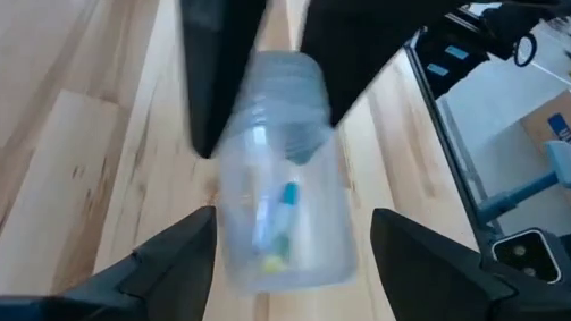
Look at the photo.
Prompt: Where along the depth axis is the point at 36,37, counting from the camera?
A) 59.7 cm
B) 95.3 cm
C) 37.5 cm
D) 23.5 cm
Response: D)

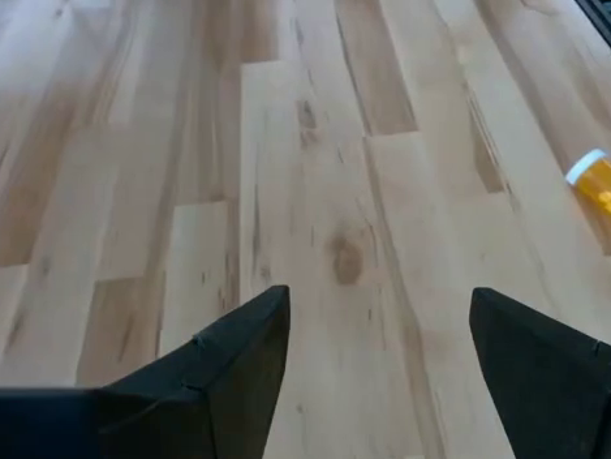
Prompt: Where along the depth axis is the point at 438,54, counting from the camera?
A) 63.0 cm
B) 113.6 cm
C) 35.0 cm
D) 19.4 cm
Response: C)

